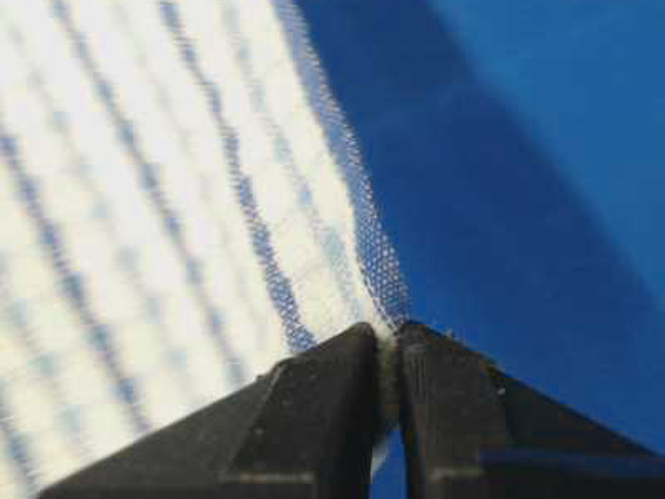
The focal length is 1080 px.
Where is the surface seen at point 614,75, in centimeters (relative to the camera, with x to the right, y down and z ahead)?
(6.6, -4.1, 25.4)

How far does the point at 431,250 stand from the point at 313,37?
0.063 metres

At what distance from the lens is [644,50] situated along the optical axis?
256 millimetres

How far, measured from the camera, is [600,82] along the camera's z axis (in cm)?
25.4

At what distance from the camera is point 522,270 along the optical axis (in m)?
0.237

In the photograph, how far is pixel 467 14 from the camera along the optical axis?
26.4 centimetres

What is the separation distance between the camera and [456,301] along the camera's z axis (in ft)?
0.774

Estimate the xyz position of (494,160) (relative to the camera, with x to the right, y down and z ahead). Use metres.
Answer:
(0.037, -0.020, 0.248)

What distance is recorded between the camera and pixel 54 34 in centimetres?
22.9

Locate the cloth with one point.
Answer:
(68, 198)

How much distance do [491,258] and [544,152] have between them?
2.9 centimetres

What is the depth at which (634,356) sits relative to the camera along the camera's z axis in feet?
0.746

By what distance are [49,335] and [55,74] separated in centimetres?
5.4

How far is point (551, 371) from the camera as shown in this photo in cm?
22.8

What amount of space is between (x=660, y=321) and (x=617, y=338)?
1.0 centimetres
